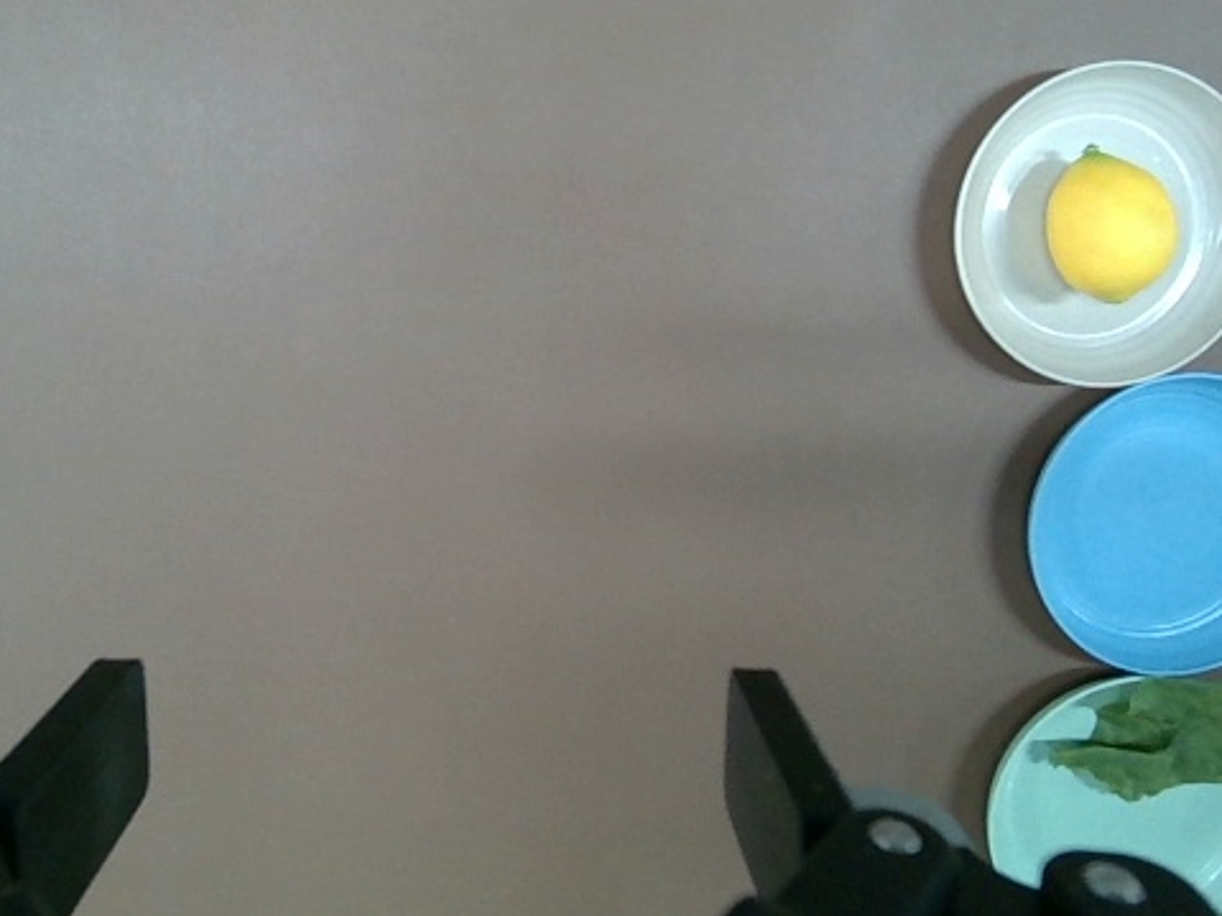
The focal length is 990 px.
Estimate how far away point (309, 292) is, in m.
0.607
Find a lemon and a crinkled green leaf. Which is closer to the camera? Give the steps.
Lemon: pixel (1113, 218), depth ~ 55.3 cm
Crinkled green leaf: pixel (1169, 733), depth ~ 65.0 cm
Compare the depths: 55.3 < 65.0
Answer: lemon
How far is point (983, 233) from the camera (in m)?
0.606
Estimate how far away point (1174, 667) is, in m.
0.642
